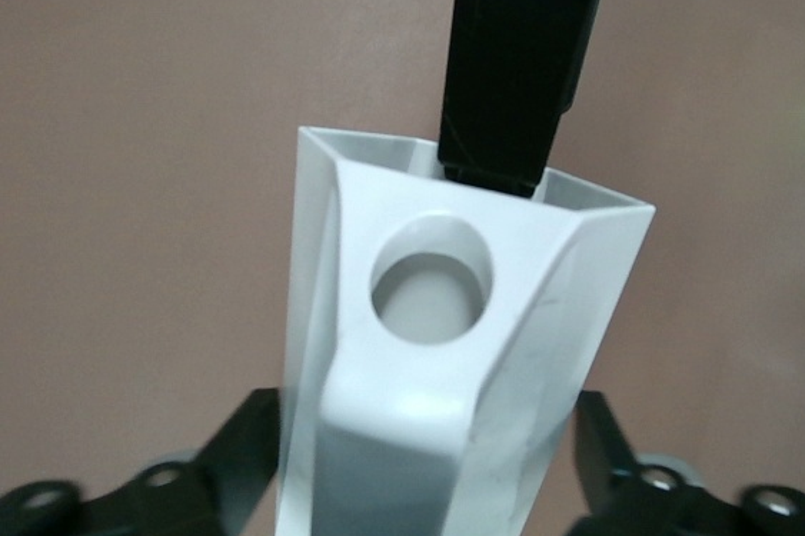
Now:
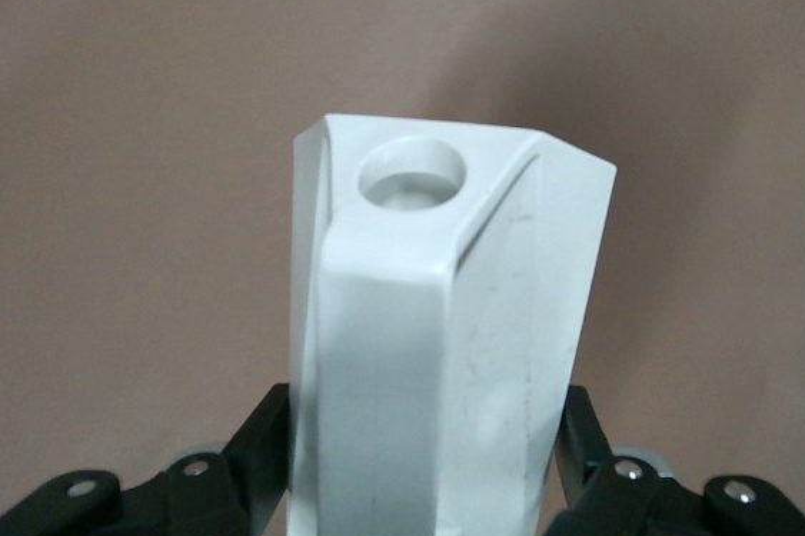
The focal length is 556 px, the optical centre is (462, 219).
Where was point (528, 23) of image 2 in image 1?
[416, 17]
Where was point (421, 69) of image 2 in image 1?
[307, 86]
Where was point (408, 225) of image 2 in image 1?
moved
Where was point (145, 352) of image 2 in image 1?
[56, 433]
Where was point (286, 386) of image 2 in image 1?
on the gripper
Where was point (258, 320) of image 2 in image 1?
[173, 379]
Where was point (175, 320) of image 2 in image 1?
[84, 395]
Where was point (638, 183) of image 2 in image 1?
[559, 166]
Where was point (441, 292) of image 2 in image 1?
moved
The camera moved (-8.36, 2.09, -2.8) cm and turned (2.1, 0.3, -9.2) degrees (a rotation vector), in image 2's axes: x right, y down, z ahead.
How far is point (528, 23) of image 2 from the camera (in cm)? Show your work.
Match in image 1: (416, 17)
Lens distortion: small
Corrected for the turn = (416, 17) rotated by (-2.1, -0.3, 9.2) degrees = (445, 35)
Disparity in x = 445 - 528 = -83 px
Pixels from centre = 445 - 462 = -17 px
Depth = (focal length × move right - pixels from centre × move ahead) / disparity = (556 × (-8.36) - (-17) × (-2.8)) / (-83) = (-4648.16 - 47.6) / (-83) = -4695.76 / (-83) = 56.6 cm
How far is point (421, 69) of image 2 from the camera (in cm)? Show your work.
Match in image 1: (307, 86)
Lens distortion: small
Corrected for the turn = (307, 86) rotated by (-2.1, -0.3, 9.2) degrees = (327, 84)
Disparity in x = 327 - 421 = -94 px
Pixels from centre = 327 - 462 = -135 px
Depth = (focal length × move right - pixels from centre × move ahead) / disparity = (556 × (-8.36) - (-135) × (-2.8)) / (-94) = (-4648.16 - 378) / (-94) = -5026.16 / (-94) = 53.5 cm
